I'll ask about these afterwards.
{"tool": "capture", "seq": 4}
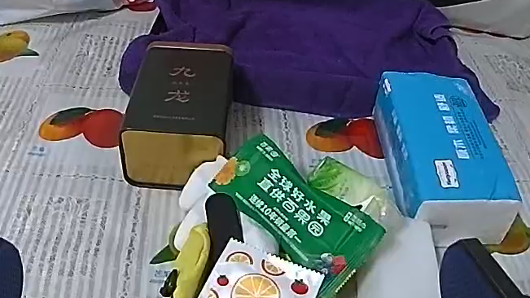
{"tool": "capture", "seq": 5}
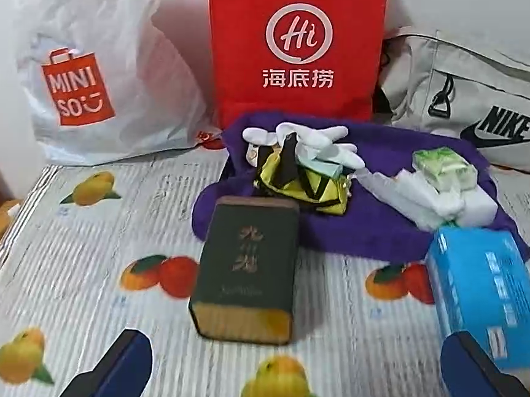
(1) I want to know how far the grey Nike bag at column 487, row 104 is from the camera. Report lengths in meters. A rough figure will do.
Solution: about 0.47 m
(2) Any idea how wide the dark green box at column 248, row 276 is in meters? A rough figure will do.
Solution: about 0.08 m
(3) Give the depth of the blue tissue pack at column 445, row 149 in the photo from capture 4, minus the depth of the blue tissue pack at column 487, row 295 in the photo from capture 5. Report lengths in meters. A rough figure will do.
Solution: 0.07 m
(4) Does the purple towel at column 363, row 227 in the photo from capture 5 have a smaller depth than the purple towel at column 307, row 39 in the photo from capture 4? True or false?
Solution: true
